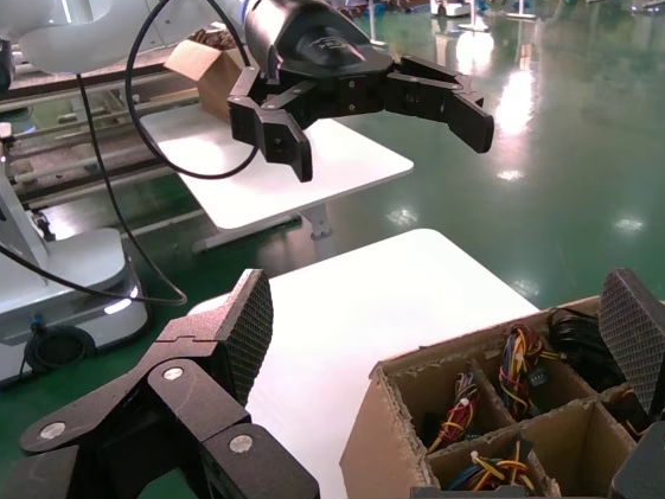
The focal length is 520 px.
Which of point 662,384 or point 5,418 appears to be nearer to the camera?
point 662,384

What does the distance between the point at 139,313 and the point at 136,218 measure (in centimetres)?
64.1

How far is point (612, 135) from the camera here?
2.609 metres

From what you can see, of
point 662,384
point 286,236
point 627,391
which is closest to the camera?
point 662,384

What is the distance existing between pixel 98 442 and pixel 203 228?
2243 millimetres

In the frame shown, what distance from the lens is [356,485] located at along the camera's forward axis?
48.9 centimetres

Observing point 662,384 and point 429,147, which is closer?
point 662,384

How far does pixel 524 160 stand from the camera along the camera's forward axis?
2.485 metres

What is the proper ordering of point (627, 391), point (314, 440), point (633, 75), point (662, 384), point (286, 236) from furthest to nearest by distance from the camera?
point (633, 75), point (286, 236), point (314, 440), point (627, 391), point (662, 384)

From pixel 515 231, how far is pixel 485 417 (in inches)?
65.10

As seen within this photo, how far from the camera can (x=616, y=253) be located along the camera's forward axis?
1.794 m

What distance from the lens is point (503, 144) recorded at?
266.9cm

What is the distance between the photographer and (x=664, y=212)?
1.964 meters

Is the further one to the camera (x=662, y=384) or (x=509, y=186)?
(x=509, y=186)

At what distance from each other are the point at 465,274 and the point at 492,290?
6.9 centimetres

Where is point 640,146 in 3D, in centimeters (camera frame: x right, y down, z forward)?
(157.7, -53.1, 246.6)

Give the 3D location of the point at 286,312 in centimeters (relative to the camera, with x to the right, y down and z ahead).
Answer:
(-7.8, 11.0, 92.5)

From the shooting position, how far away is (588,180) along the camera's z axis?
7.370ft

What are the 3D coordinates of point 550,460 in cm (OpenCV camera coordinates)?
(19.1, 18.5, 42.8)

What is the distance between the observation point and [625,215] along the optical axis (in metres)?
1.981

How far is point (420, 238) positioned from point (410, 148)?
1.787 meters

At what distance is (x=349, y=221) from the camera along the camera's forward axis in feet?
7.235

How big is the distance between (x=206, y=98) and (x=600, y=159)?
6.028 feet
